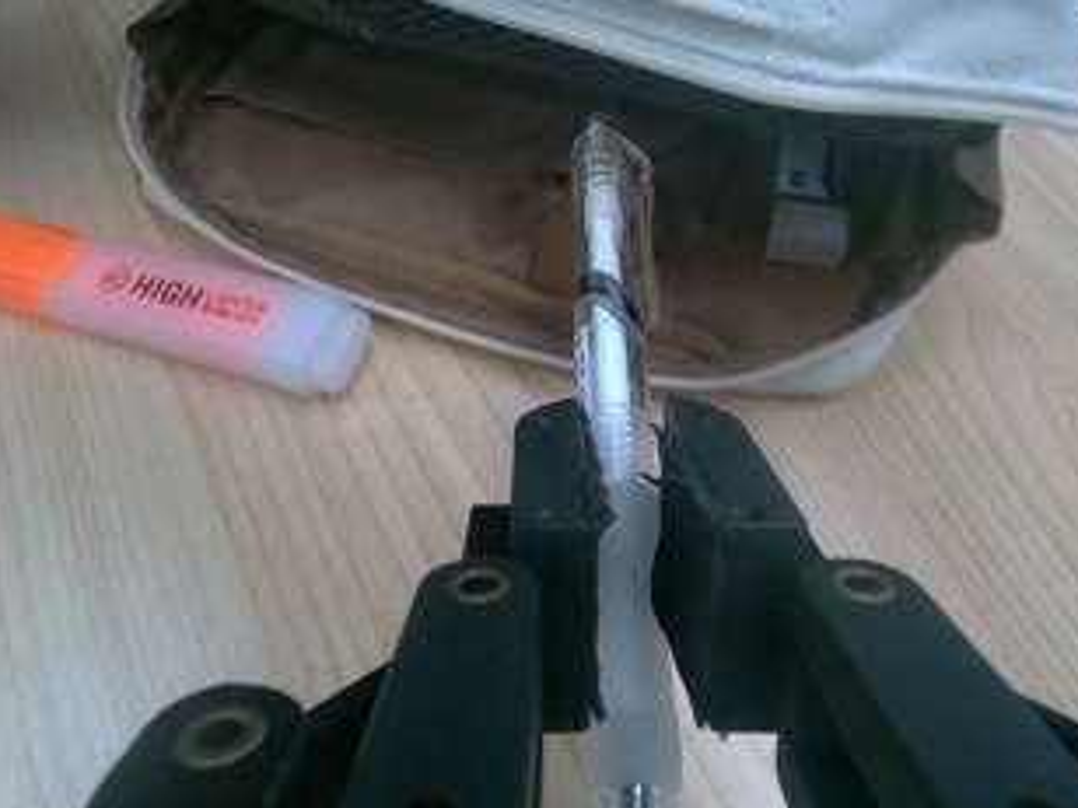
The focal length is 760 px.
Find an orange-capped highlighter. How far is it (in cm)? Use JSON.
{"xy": [271, 330], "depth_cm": 17.4}
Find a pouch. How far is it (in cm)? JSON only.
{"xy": [351, 131], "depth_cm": 20.6}
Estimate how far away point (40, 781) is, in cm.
14.3
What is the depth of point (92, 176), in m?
0.221
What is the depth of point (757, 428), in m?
0.170
